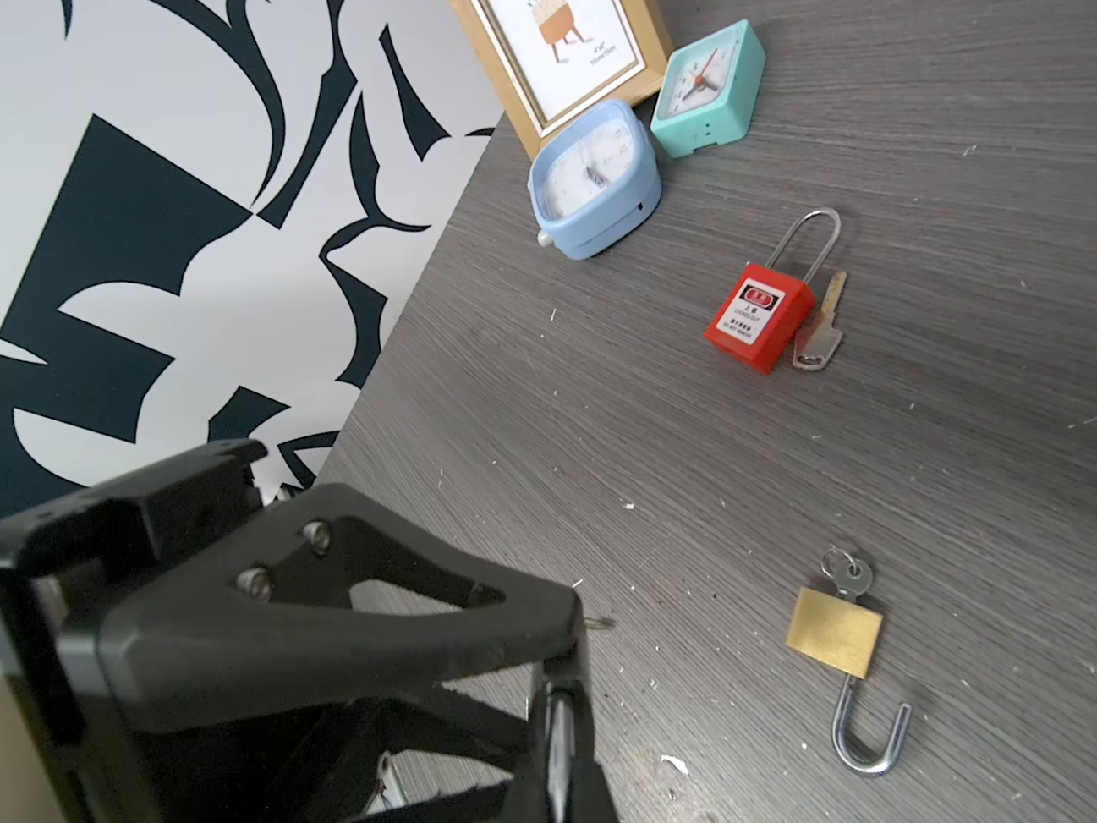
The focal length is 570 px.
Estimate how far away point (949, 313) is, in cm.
26.2
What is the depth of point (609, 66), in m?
0.44
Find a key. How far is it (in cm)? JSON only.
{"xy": [816, 342], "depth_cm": 29.9}
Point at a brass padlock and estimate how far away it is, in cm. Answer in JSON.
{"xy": [833, 632], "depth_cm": 24.8}
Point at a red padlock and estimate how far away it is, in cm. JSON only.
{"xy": [765, 310], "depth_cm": 30.4}
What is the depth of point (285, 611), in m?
0.11
